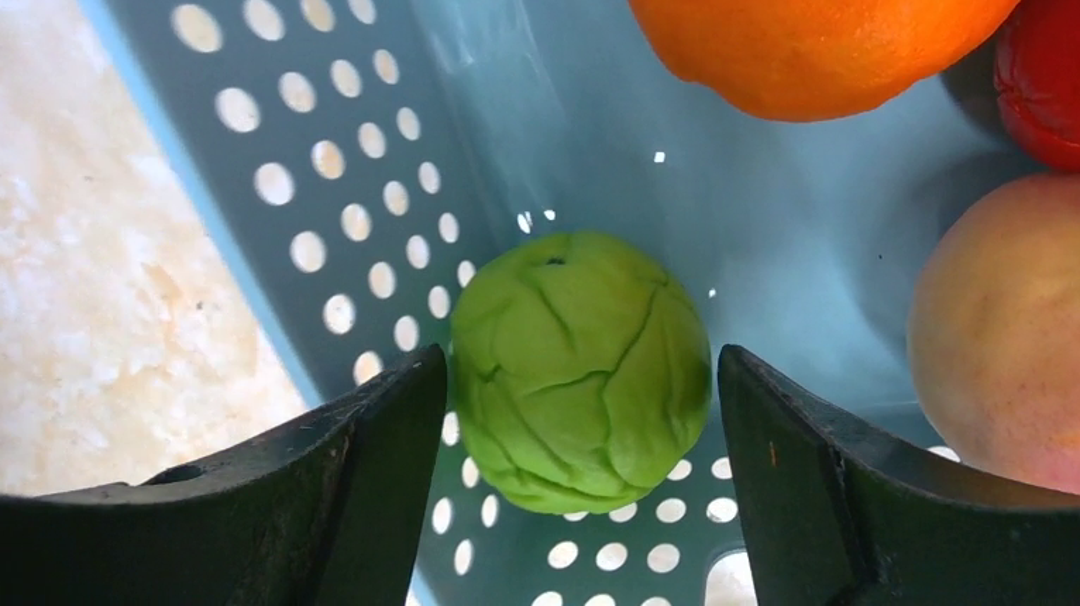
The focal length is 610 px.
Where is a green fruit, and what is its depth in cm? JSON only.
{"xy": [581, 396], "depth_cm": 12.8}
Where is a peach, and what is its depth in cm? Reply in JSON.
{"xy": [1058, 331], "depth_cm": 10.5}
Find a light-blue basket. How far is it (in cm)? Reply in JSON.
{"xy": [354, 141], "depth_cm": 13.6}
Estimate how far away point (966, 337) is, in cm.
11.8
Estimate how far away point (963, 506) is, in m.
0.053
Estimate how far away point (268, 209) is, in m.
0.115
